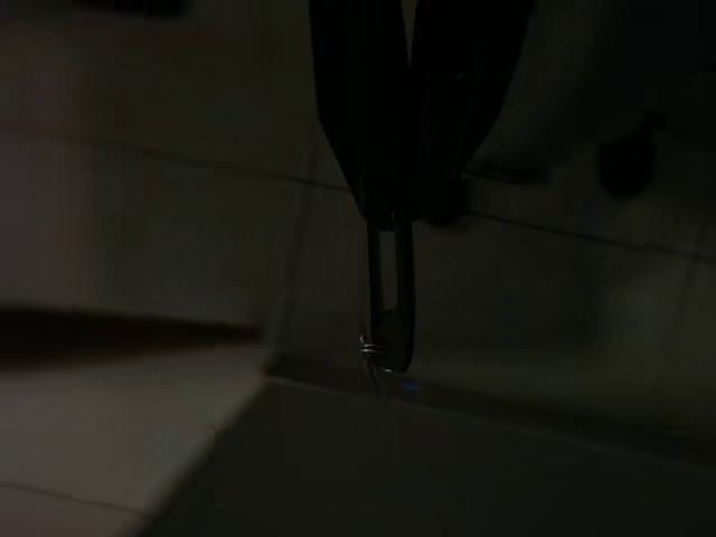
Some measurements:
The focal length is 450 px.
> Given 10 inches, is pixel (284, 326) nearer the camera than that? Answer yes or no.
No.
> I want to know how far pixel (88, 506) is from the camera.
About 31.8 inches.
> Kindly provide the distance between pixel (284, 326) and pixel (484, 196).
About 14.0 inches.
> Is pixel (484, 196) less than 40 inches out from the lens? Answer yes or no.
Yes.
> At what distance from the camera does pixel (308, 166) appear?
About 26.2 inches.
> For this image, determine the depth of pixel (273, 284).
About 27.1 inches.
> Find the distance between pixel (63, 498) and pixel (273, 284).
About 23.2 inches.
